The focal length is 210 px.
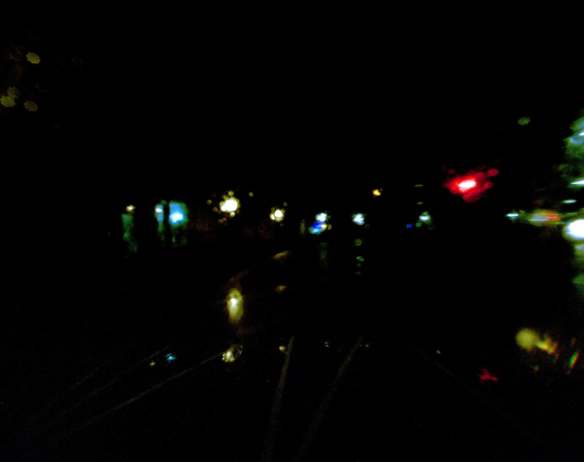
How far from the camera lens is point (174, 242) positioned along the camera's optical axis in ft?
45.6

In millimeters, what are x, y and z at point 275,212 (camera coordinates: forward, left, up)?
(27359, 2289, 2803)

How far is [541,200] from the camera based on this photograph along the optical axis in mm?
46542

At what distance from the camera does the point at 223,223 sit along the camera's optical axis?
18.4 metres

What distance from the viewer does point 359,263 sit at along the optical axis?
10159 millimetres

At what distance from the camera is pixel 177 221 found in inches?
554

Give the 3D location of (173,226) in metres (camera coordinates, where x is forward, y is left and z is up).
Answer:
(13.01, 7.58, 0.42)

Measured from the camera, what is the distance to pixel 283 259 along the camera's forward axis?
40.8 feet

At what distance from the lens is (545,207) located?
47.0 m

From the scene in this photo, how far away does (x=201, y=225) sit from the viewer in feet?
53.2

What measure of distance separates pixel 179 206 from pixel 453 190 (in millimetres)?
14914

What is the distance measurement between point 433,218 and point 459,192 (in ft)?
148

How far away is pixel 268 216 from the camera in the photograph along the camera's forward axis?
86.2 ft

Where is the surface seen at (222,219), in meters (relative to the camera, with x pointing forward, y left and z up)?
(18.36, 6.36, 1.19)

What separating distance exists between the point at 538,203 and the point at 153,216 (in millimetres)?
71156
